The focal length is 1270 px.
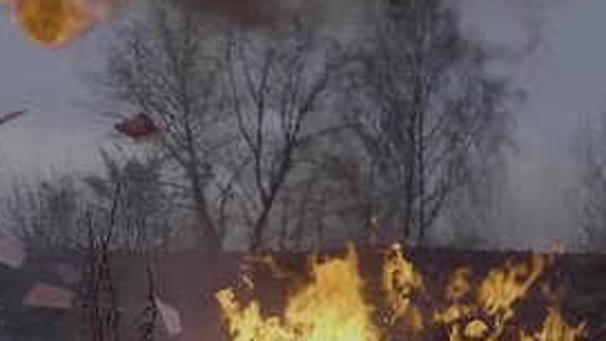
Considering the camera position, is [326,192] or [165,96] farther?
[326,192]

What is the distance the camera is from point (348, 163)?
92.5ft

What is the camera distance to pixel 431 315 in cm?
1722

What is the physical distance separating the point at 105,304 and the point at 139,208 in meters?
13.8

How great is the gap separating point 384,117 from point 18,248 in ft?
37.3

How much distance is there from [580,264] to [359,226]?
9245 mm

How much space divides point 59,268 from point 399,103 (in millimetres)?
11840

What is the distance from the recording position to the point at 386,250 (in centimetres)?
1972

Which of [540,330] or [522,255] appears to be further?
[522,255]

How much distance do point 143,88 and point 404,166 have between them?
1194cm

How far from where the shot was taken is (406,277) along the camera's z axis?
1700 cm

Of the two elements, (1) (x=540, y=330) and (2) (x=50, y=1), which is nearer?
(2) (x=50, y=1)

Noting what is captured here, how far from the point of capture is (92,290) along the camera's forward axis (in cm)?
679

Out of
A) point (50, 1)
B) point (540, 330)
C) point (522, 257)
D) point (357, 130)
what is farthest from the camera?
point (357, 130)

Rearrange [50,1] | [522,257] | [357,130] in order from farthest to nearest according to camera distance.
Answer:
[357,130] > [522,257] > [50,1]

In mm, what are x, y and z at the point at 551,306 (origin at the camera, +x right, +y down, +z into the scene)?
(3395, 1850, 17700)

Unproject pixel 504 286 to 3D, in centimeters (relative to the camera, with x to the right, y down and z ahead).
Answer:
(289, 165, 1850)

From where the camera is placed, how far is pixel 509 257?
1993cm

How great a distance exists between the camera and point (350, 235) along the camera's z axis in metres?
27.0

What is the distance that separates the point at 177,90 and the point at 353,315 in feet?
29.6

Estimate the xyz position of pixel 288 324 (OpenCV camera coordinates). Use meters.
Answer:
(-0.14, 1.45, 12.11)

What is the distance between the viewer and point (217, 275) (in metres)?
18.8

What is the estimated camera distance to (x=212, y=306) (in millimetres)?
17820
